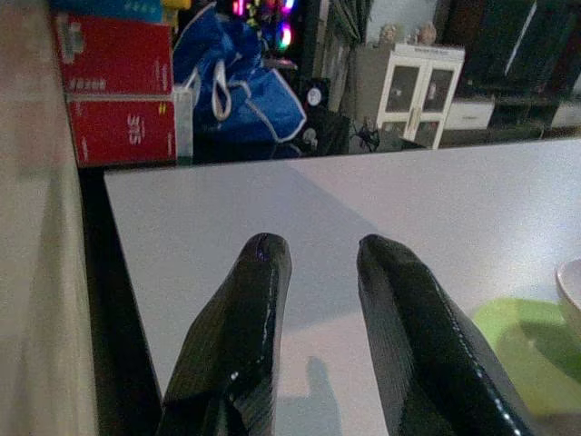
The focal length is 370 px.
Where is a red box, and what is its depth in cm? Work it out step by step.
Location: (107, 54)
Endpoints: (113, 19), (113, 94)
Size in pixels = 94 - 19 = 75 px
Real size ≈ 10.0 cm
Distance from the camera = focal length × real size / size in pixels = 370 × 10.0 / 75 = 49.3 cm
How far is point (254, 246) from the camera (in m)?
0.088
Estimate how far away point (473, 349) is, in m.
0.061
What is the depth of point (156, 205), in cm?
46.7
